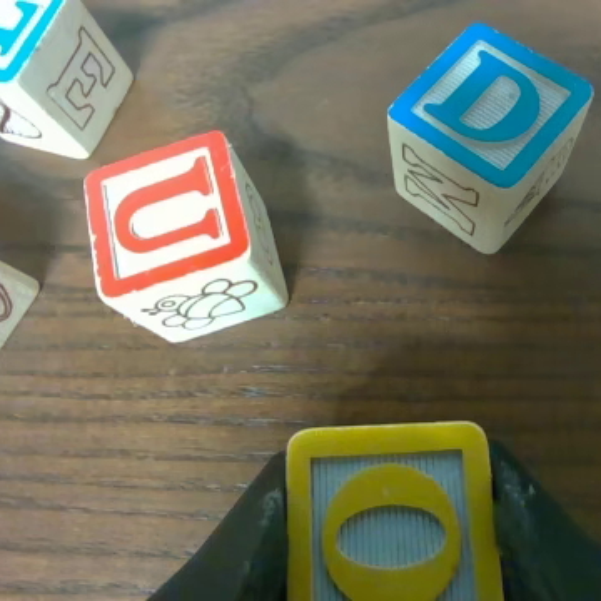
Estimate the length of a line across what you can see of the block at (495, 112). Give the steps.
Physical size ~ 4.0 cm
Endpoints: (424, 212), (538, 54)
Size in pixels = sqrt((538 - 424)**2 + (212 - 54)**2) = 195 px
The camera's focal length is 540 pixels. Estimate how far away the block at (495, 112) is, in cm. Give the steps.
Distance from the camera = focal length * physical size / size in pixels = 540 * 4.0 / 195 = 11.1 cm
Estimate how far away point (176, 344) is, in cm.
12.7
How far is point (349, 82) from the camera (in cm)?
14.8
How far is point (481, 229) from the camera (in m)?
0.117
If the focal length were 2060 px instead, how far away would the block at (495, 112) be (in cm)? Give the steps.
Distance from the camera = focal length * physical size / size in pixels = 2060 * 4.0 / 195 = 42.3 cm
